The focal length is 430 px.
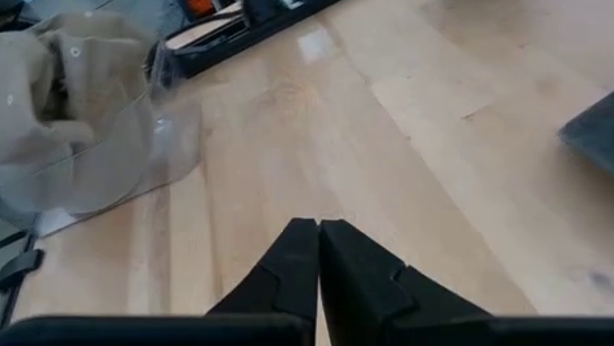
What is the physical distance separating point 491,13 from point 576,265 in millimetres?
290

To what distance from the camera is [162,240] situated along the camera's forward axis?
40.0 centimetres

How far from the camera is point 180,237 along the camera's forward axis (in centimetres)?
39.4

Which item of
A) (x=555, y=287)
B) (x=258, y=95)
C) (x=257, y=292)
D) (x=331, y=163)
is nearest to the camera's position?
(x=257, y=292)

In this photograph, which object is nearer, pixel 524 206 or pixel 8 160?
pixel 524 206

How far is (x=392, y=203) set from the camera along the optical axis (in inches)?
13.11

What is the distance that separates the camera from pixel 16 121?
0.33 meters

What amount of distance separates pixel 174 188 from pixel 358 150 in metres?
0.20

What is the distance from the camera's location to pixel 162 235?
40.4 centimetres

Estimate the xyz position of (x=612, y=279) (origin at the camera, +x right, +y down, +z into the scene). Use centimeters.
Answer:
(16.7, 5.8, 24.7)

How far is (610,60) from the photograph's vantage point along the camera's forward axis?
34.9 cm

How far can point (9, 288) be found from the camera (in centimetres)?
44.2

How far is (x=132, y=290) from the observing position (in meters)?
0.37

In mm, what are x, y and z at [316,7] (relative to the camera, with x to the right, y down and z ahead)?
(12, -234, 590)

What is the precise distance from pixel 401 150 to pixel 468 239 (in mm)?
101

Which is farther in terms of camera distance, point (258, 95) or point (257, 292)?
point (258, 95)

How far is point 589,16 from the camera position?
1.282 feet

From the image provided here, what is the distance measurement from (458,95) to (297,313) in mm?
364

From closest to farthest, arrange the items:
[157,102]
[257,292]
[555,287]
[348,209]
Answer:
1. [257,292]
2. [555,287]
3. [348,209]
4. [157,102]

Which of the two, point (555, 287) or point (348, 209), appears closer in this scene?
point (555, 287)

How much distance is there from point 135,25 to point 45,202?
21.5 cm

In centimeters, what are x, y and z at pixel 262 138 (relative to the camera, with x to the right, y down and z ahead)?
(-4.8, -3.7, 45.0)

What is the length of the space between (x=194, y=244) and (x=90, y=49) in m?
0.20
